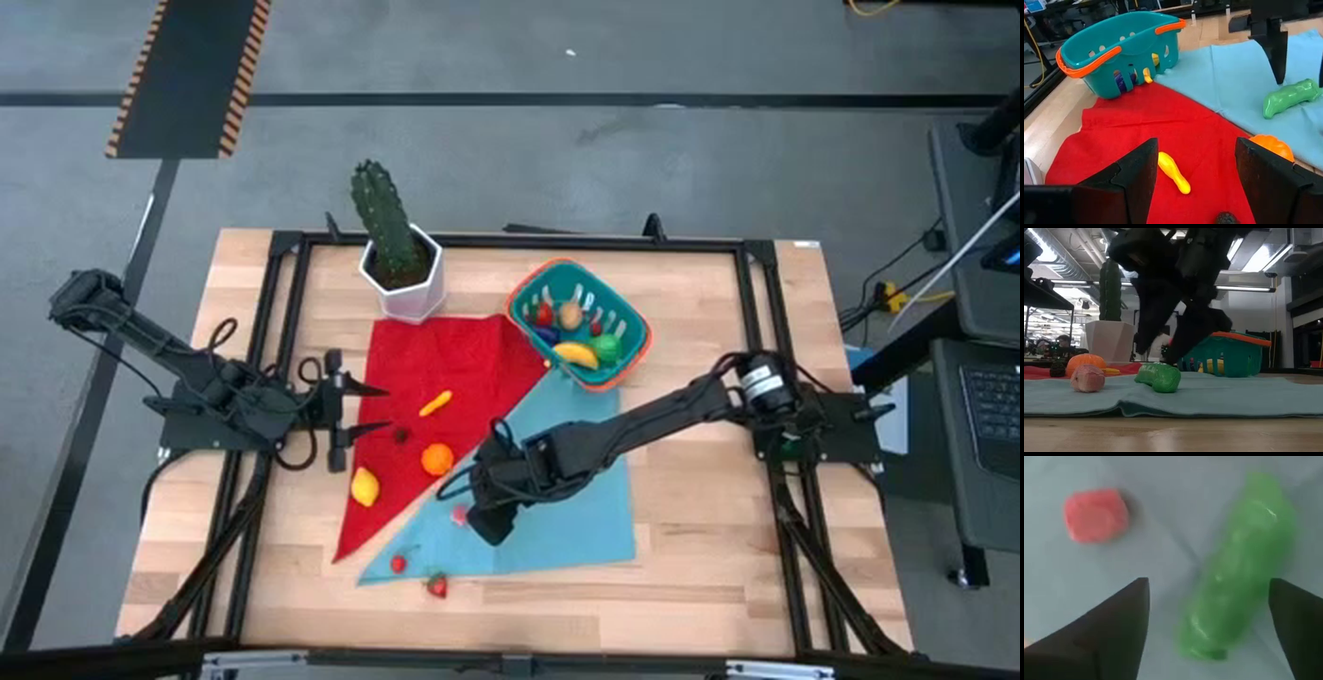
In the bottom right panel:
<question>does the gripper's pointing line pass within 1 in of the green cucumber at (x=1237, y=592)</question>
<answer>yes</answer>
